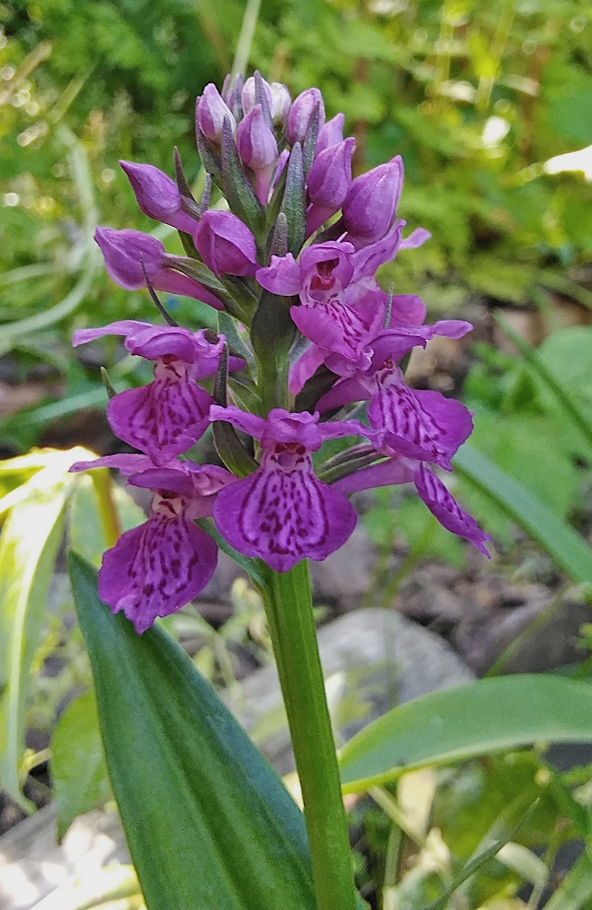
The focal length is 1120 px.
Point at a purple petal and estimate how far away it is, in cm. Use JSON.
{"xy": [283, 517], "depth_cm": 13.9}
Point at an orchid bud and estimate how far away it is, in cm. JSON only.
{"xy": [146, 263], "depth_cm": 15.3}
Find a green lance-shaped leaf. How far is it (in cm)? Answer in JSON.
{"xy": [78, 763], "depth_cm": 19.3}
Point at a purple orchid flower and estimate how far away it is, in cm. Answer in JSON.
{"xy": [161, 538], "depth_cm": 15.0}
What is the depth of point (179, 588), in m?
0.146
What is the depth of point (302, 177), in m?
0.144
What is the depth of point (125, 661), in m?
0.158
